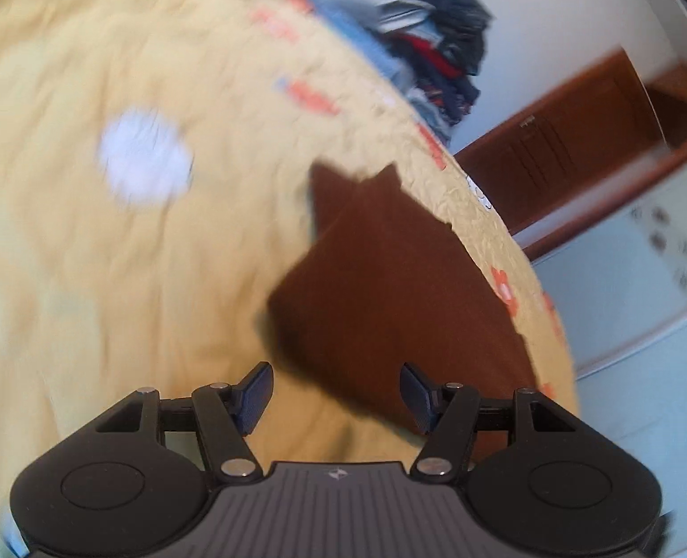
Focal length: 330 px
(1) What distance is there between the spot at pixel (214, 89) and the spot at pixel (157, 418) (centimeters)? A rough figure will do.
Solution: 25
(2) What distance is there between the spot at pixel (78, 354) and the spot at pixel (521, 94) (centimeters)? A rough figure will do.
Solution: 270
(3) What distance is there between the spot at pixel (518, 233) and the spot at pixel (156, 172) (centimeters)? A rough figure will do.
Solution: 298
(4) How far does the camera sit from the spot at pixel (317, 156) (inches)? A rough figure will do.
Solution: 11
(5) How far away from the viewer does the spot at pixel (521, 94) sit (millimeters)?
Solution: 1933
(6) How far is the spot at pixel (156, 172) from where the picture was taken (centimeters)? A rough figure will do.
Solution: 16
